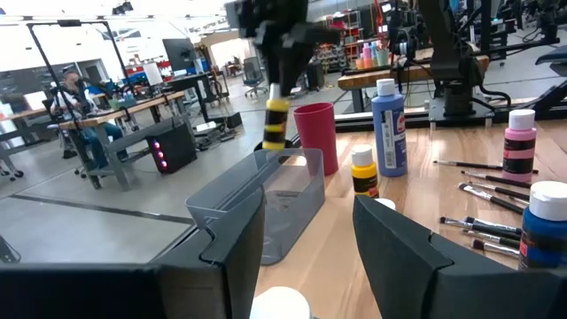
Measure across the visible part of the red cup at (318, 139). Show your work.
True span ≈ 6.5 cm
Edge pixels: (301, 142), (335, 137)
Span in the image = sqrt((335 - 301)^2 + (142 - 137)^2) = 34 px
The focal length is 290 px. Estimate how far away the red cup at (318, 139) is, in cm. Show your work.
Distance from the camera = focal length * true span / span in the image = 290 * 6.5 / 34 = 55.4 cm
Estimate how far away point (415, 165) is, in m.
0.52
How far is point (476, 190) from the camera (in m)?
0.41
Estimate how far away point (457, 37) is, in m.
0.58
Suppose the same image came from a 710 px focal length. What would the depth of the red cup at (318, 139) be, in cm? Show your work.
Distance from the camera = focal length * true span / span in the image = 710 * 6.5 / 34 = 135.7 cm
